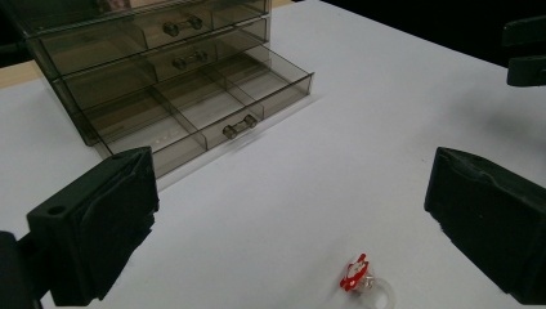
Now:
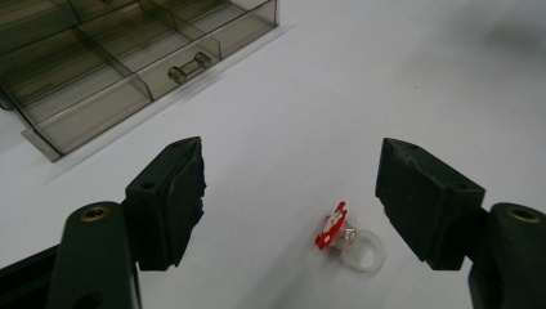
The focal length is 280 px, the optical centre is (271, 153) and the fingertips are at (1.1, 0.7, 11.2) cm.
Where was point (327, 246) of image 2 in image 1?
[352, 289]
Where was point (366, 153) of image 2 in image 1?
[381, 215]
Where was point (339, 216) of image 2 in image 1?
[362, 265]
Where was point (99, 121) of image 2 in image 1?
[165, 165]
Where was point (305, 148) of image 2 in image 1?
[332, 205]
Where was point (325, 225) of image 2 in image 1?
[349, 272]
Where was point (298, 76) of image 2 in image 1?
[325, 141]
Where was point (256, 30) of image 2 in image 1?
[292, 96]
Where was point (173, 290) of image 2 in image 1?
out of view
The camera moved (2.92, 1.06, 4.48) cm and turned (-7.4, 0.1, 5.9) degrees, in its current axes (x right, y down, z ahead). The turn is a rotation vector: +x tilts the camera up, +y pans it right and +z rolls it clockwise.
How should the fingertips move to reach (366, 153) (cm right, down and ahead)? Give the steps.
In image 1: (381, 215)
Lens distortion: small, but the point shifts too little to triangulate reliably
Depth by eye ~ 18.6 cm
Right of the camera = (x - centre x) * depth / focal length = (366 - 271) * 18.6 / 280 = 6.3 cm
Down from the camera = (y - centre y) * depth / focal length = (153 - 153) * 18.6 / 280 = 0.0 cm
From the fingertips = (right, down, depth) - fingertips = (6.3, 0.0, 18.6) - (1.1, 0.7, 11.2) = (5.2, -0.7, 7.4) cm
Would the fingertips close on that exact spot? no
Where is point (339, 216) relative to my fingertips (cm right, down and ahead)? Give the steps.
In image 1: (362, 265)
Lens distortion: small
Corrected for the turn = (362, 265) rotated by (7.4, -0.1, -5.9) degrees = (367, 216)
Disparity in x = 367 - 339 = 28 px
Pixels from centre = 367 - 271 = 96 px
Depth = (focal length * move right - pixels from centre * move ahead) / disparity = (280 * 2.92 - 96 * 4.48) / 28 = (817.6 - 430.08) / 28 = 387.52 / 28 = 13.8 cm
Right of the camera = (x - centre x) * depth / focal length = (339 - 271) * 13.8 / 280 = 3.4 cm
Down from the camera = (y - centre y) * depth / focal length = (216 - 153) * 13.8 / 280 = 3.1 cm
From the fingertips = (right, down, depth) - fingertips = (3.4, 3.1, 13.8) - (1.1, 0.7, 11.2) = (2.3, 2.4, 2.6) cm
Would the fingertips close on that exact spot? no
